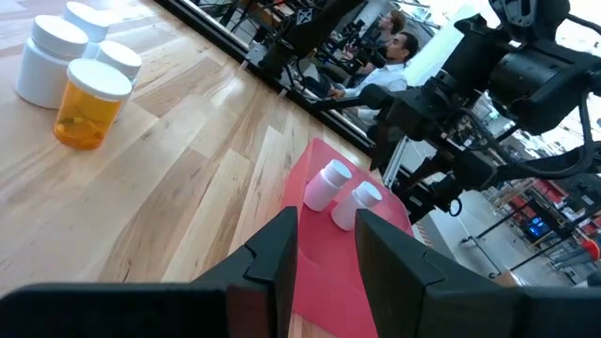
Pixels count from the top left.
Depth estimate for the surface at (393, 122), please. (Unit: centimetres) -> Looks like 35.8 cm.
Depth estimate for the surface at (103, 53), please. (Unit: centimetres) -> Looks like 27.1 cm.
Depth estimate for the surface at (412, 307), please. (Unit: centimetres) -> Looks like 6.4 cm.
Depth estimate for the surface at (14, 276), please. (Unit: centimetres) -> Looks like 18.0 cm.
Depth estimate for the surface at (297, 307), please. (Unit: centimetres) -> Looks like 28.2 cm.
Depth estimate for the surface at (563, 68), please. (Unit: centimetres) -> Looks like 27.2 cm.
